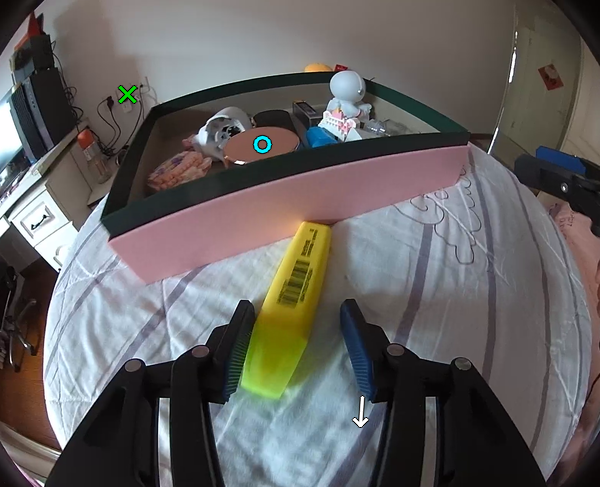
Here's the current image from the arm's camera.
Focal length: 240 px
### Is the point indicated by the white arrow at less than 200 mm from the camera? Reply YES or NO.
YES

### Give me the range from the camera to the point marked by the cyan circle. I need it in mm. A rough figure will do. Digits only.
127

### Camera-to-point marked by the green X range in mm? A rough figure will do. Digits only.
730

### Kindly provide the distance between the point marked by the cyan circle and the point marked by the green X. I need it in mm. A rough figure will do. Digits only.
1204

